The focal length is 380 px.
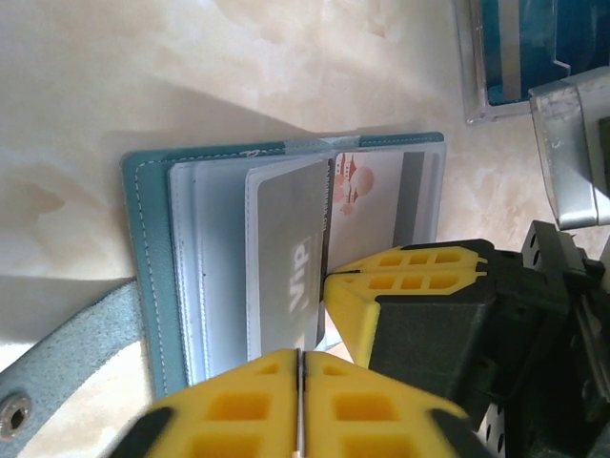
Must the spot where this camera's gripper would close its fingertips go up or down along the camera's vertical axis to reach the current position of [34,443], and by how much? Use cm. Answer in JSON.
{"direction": "down", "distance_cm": 3.1}

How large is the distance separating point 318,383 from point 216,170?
0.243 ft

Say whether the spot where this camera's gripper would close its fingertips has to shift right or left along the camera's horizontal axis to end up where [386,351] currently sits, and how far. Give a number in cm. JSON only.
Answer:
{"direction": "right", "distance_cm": 3.2}

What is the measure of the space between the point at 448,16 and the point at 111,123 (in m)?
0.172

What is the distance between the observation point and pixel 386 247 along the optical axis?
7.51 inches

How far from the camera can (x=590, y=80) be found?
0.105 metres

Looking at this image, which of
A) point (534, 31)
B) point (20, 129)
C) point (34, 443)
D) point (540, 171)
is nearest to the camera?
point (20, 129)

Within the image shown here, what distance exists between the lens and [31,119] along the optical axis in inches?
3.79

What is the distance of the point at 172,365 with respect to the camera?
0.131m

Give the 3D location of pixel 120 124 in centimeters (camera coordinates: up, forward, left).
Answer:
(3.2, 10.9, 5.2)

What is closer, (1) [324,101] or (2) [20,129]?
(2) [20,129]

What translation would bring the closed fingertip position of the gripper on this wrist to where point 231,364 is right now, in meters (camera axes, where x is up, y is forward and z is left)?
(-0.016, 0.049, 0.027)

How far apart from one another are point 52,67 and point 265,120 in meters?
0.067

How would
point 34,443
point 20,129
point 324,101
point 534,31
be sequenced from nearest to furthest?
point 20,129 < point 34,443 < point 324,101 < point 534,31

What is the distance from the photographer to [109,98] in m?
0.106

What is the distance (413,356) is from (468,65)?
16.3cm

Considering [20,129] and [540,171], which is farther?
[540,171]

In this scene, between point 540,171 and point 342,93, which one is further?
point 540,171

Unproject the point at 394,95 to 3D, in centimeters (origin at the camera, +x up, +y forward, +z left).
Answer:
(6.5, 17.8, -4.5)

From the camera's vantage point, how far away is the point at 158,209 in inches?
4.48

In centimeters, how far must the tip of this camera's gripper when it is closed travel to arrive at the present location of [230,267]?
5.0

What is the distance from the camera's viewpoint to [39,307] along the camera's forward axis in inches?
4.23

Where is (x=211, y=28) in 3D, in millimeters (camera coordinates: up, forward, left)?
(65, 119, 28)

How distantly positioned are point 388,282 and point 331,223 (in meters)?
0.034

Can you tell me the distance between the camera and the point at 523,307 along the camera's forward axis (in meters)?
0.117

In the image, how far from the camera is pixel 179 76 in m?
0.116

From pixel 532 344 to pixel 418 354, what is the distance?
36mm
